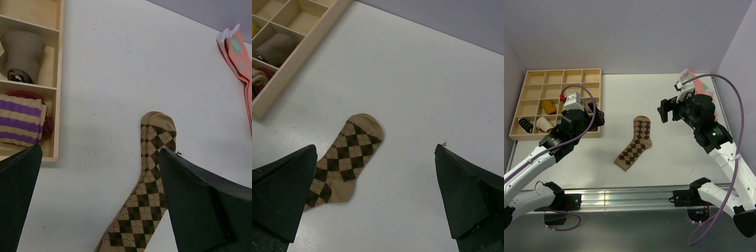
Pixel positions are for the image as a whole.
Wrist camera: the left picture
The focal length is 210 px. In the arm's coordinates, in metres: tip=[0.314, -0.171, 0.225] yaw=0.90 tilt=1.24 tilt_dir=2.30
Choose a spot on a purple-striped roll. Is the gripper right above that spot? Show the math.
Purple-striped roll: pixel (9, 118)
Spot straight below the gripper: (47, 175)
Error right in the image ≈ -0.067 m
Error up in the image ≈ 0.065 m
Image right, in the arm's axes = (cos(yaw), sin(yaw)) = (cos(0.90), sin(0.90)) = (0.622, 0.783)
Image up, in the arm's axes = (-sin(yaw), cos(yaw)) = (-0.783, 0.622)
Move = error right × image right + error up × image up = -0.067 × (0.622, 0.783) + 0.065 × (-0.783, 0.622) = (-0.093, -0.012) m
Target = tip + move = (0.314, -0.171) + (-0.093, -0.012) = (0.221, -0.183) m
Length of the move = √((-0.093)² + (-0.012)²) = 0.094 m
Lined up (within 0.02 m)? 0.094 ≥ 0.02, so no
